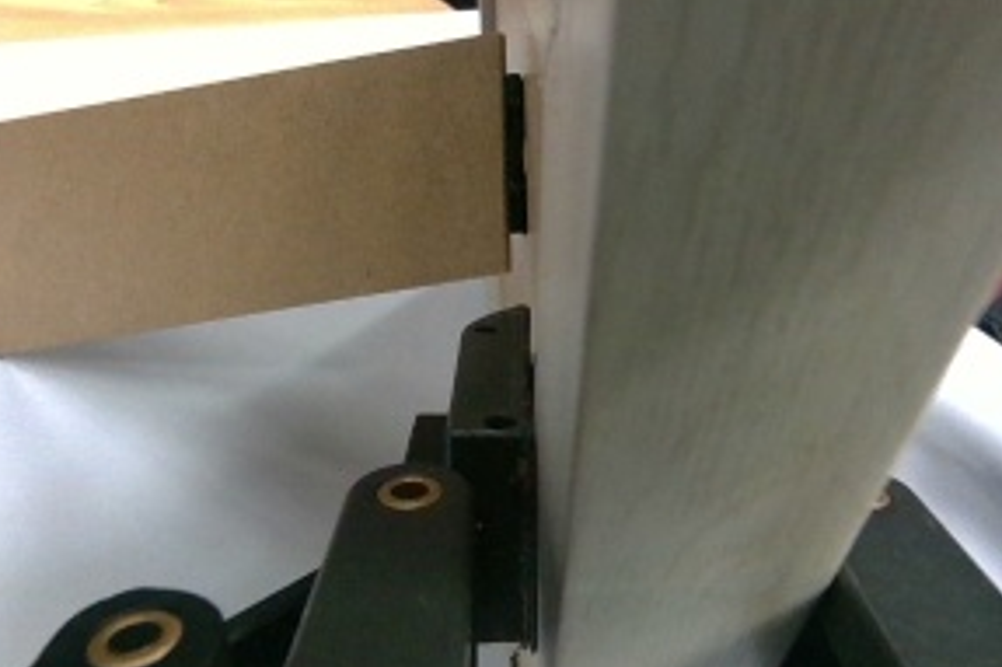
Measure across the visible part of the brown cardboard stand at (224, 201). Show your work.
True size ≈ 5.3 cm
Endpoints: (204, 87), (244, 314)
Apparent size = sqrt((244 - 204)^2 + (314 - 87)^2) = 230 px
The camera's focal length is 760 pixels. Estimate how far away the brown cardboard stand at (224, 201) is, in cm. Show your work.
Depth = focal length * true size / apparent size = 760 * 5.3 / 230 = 17.5 cm
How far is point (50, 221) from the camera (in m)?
0.185
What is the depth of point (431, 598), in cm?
6.0
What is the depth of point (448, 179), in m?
0.165
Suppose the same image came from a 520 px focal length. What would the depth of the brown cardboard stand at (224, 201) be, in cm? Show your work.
Depth = focal length * true size / apparent size = 520 * 5.3 / 230 = 12.0 cm
